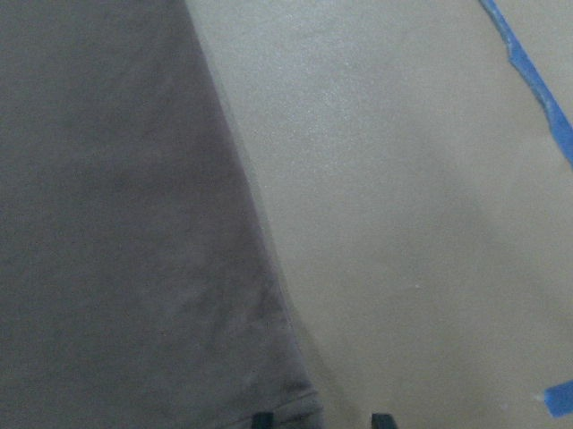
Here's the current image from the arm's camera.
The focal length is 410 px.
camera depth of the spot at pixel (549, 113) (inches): 7.5
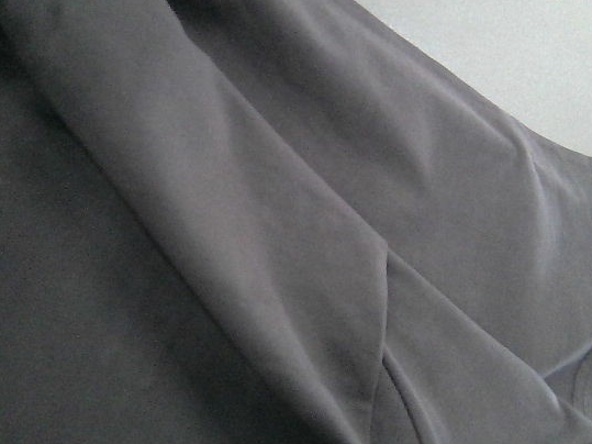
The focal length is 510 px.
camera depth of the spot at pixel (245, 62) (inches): 7.5
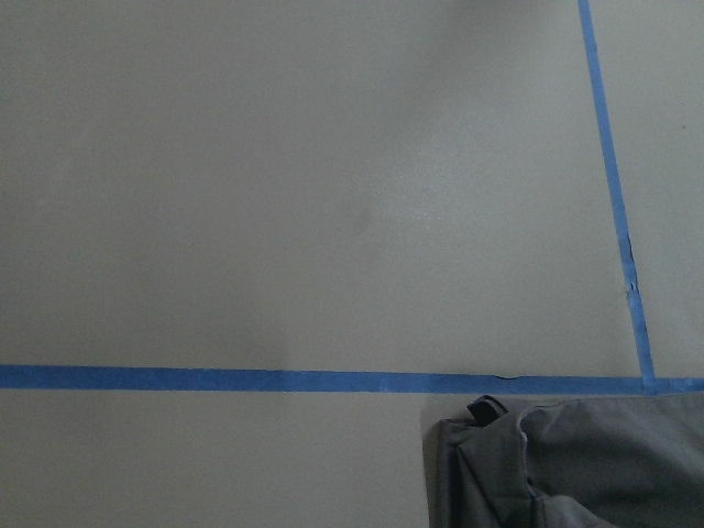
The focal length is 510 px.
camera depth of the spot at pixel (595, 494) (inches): 10.7
